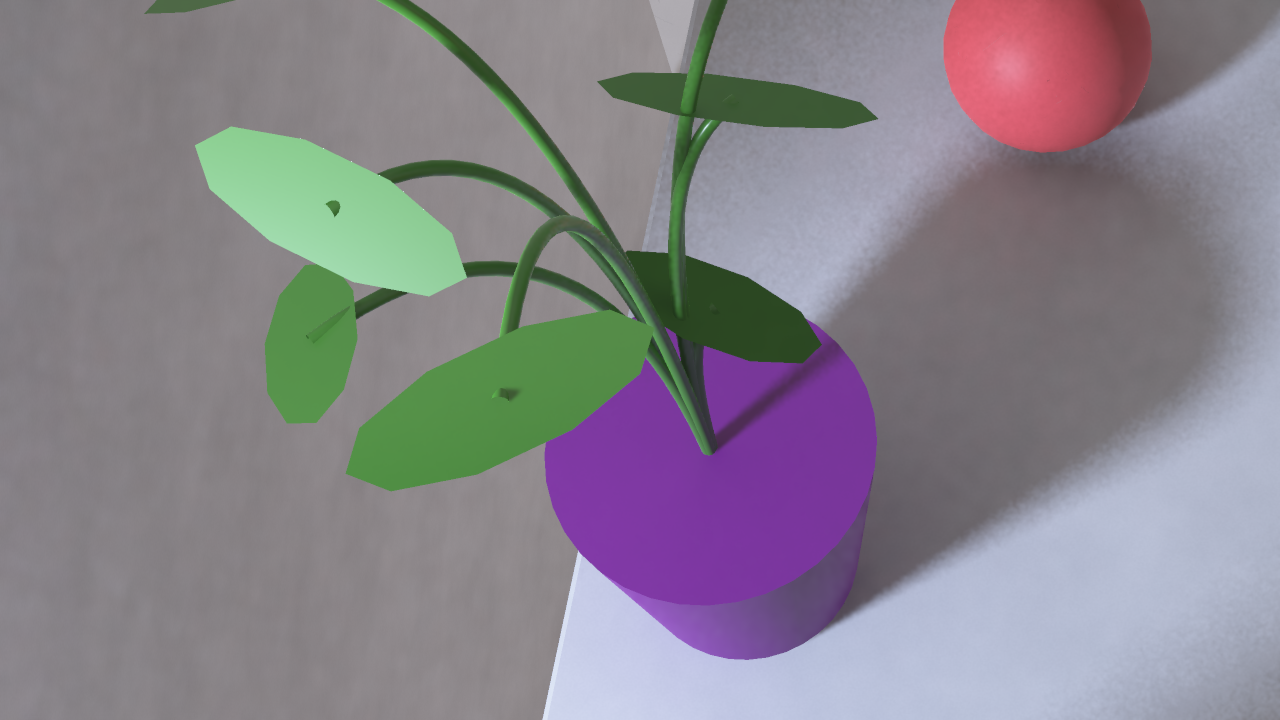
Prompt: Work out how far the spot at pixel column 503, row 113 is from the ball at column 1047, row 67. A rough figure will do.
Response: My estimate is 2ft.

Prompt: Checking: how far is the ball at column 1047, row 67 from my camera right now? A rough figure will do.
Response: Maybe 4ft.

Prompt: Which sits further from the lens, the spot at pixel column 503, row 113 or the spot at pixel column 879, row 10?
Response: Farther: the spot at pixel column 503, row 113

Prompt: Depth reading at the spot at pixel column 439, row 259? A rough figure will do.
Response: Roughly 3ft.

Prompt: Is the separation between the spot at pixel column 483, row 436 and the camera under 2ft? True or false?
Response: False

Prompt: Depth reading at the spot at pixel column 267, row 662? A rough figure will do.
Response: The spot at pixel column 267, row 662 sits about 6ft away.

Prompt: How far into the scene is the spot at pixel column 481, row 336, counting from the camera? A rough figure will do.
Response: I'd estimate 6ft.

